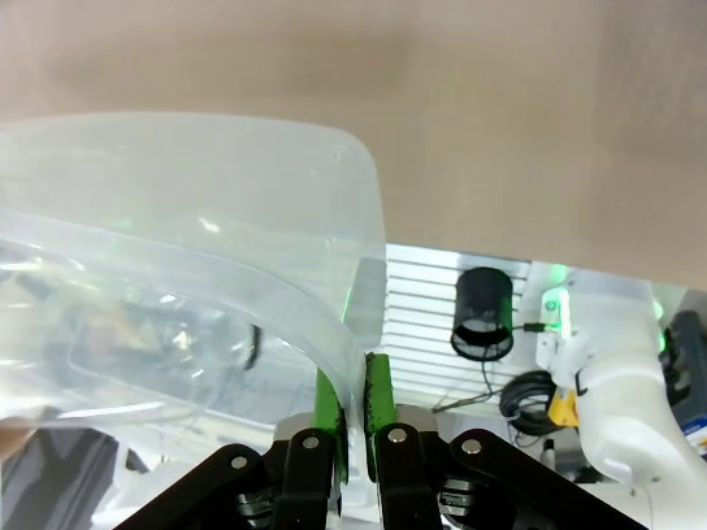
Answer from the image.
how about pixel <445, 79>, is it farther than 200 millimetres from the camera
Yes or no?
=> yes
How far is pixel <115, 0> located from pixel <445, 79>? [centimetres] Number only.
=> 28.9
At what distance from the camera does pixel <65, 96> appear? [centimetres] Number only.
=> 40.2
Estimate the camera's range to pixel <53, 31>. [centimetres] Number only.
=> 35.4
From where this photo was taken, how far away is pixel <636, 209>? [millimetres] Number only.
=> 356
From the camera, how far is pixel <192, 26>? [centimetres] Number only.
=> 33.8
